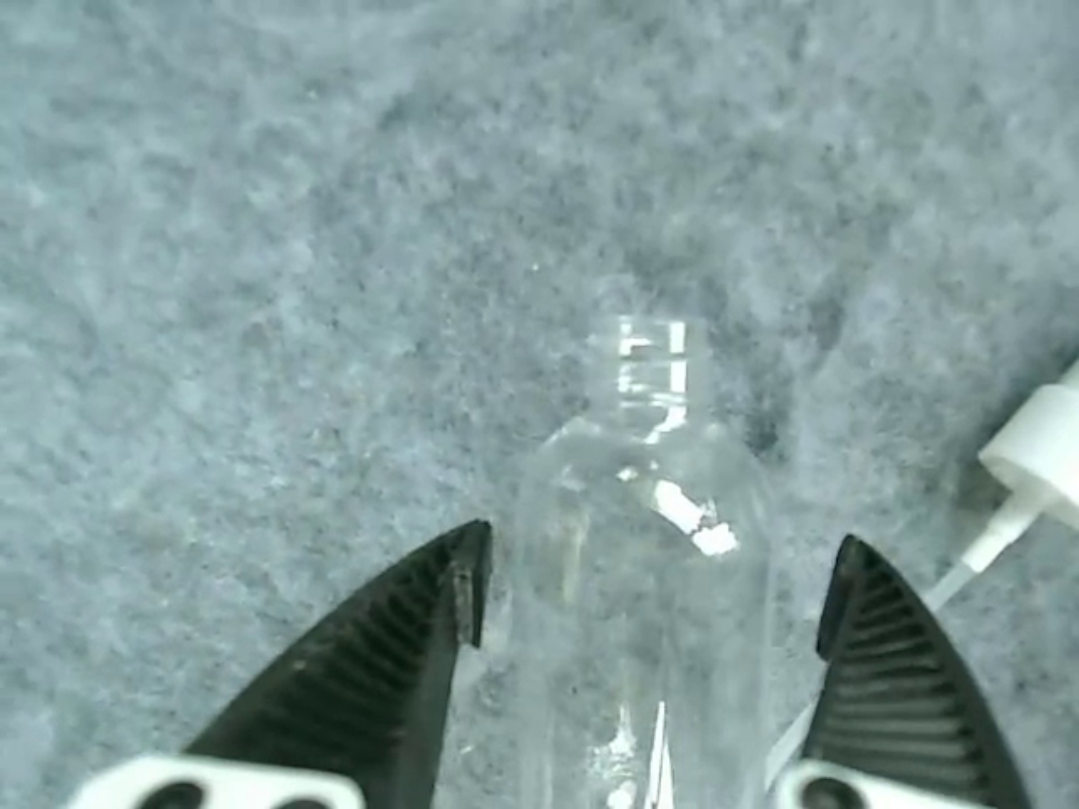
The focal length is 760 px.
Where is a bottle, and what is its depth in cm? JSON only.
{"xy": [638, 568], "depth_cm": 14.5}
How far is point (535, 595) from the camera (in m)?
0.14
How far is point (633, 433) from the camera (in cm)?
14.0
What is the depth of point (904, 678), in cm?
9.0
